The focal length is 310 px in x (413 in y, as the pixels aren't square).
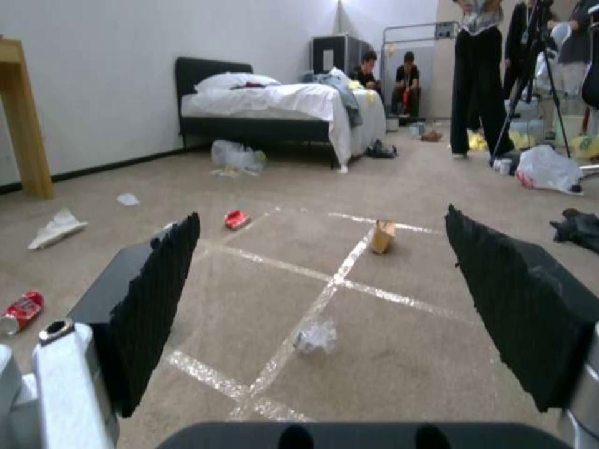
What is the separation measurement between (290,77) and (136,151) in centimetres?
326.8

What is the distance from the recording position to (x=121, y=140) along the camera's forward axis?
2.96 meters

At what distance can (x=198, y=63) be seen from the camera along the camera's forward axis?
364.0 cm

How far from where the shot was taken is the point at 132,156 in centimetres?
307.1

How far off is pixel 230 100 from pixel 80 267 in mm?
2248

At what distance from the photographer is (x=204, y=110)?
3.37m

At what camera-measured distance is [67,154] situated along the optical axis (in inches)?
100.98

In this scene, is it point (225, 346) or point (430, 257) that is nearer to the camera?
point (225, 346)

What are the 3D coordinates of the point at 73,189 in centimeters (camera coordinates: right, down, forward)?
(-174.9, -20.5, 232.8)

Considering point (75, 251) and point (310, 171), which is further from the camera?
point (310, 171)

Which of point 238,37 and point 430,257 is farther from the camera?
point 238,37

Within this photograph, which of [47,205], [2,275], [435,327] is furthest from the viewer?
[47,205]

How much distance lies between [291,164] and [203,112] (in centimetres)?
118.7

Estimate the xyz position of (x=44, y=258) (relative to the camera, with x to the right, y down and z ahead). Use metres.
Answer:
(-1.146, 0.114, 1.354)

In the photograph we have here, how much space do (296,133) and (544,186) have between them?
1.96 metres

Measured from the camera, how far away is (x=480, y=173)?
100.61 inches

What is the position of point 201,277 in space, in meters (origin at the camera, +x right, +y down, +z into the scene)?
(-0.385, 0.155, 1.195)

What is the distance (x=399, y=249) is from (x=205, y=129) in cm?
273.0

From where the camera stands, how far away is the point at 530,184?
84.07 inches

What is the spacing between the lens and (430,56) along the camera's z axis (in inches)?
220.44

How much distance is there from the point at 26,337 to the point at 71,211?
121.6cm

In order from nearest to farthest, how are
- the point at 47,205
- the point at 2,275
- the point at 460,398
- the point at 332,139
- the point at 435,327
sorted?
1. the point at 460,398
2. the point at 435,327
3. the point at 2,275
4. the point at 47,205
5. the point at 332,139

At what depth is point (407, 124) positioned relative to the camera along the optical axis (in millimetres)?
5920
